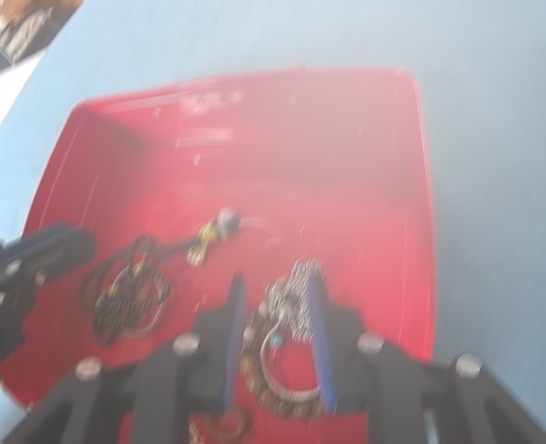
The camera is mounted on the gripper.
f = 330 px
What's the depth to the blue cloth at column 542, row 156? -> The blue cloth at column 542, row 156 is at a depth of 6.8 inches.
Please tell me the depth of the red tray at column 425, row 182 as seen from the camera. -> From where the picture was taken, the red tray at column 425, row 182 is about 5.0 inches away.
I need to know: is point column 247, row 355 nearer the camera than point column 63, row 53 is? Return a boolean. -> true
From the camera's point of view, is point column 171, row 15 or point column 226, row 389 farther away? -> Of point column 226, row 389 and point column 171, row 15, the more remote from the camera is point column 171, row 15.
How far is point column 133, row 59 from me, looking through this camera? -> Seen from the camera, point column 133, row 59 lies at a depth of 12.6 inches.
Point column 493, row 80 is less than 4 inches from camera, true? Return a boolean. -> false
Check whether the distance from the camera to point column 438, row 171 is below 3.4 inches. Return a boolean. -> false
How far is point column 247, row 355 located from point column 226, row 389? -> Point column 226, row 389 lies at a distance from point column 247, row 355 of about 4.5 inches.
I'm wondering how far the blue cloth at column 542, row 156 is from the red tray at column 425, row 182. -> The 3D distance between the red tray at column 425, row 182 and the blue cloth at column 542, row 156 comes to 5.6 inches.
